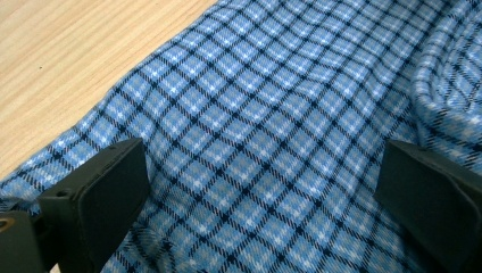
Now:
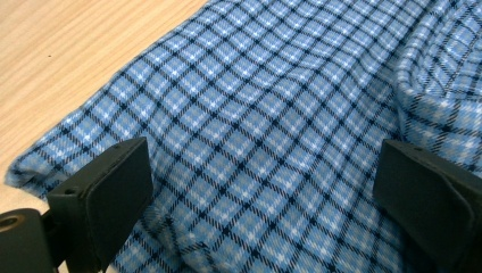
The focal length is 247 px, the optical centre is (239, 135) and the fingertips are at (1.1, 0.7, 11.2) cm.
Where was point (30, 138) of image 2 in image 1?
[16, 158]
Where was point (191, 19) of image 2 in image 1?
[191, 28]
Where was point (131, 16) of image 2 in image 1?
[127, 24]
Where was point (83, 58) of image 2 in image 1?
[76, 70]
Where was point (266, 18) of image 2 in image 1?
[271, 26]
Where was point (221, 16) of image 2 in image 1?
[222, 24]
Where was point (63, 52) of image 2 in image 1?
[54, 64]
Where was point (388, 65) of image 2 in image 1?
[403, 74]
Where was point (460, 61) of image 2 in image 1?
out of view
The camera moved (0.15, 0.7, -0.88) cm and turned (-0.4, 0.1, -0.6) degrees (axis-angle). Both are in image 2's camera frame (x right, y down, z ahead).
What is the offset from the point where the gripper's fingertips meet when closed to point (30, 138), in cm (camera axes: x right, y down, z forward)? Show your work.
Match in image 1: (16, 158)
Lens distortion: small
Corrected for the turn = (16, 158) rotated by (0.4, -0.1, 0.6) degrees = (15, 154)
Parallax in y = 154 - 138 = 16 px
Pixels from centre = 154 - 135 = 19 px
Depth = (focal length * move down - pixels from centre * move ahead) / parallax = (247 * 0.7 - 19 * (-0.88)) / 16 = (172.9 - (-16.72)) / 16 = 189.62 / 16 = 11.9 cm
Right of the camera = (x - centre x) * depth / focal length = (30 - 239) * 11.9 / 247 = -10.1 cm
Down from the camera = (y - centre y) * depth / focal length = (138 - 135) * 11.9 / 247 = 0.1 cm
Offset = (right, down, depth) - fingertips = (-10.1, 0.1, 11.9) - (1.1, 0.7, 11.2) = (-11.2, -0.6, 0.7) cm
If I closed now, would that point be between the fingertips? no
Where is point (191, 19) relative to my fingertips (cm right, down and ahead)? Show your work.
Match in image 1: (191, 28)
Lens distortion: small
Corrected for the turn = (191, 28) rotated by (0.4, -0.1, 0.6) degrees = (192, 25)
Parallax in y = 25 - 19 = 6 px, too small to triangulate
Depth: about 12.3 cm
Right of the camera = (x - centre x) * depth / focal length = (191 - 239) * 12.3 / 247 = -2.4 cm
Down from the camera = (y - centre y) * depth / focal length = (19 - 135) * 12.3 / 247 = -5.8 cm
Offset = (right, down, depth) - fingertips = (-2.4, -5.8, 12.3) - (1.1, 0.7, 11.2) = (-3.5, -6.5, 1.1) cm
If I closed now, would that point be between the fingertips? no
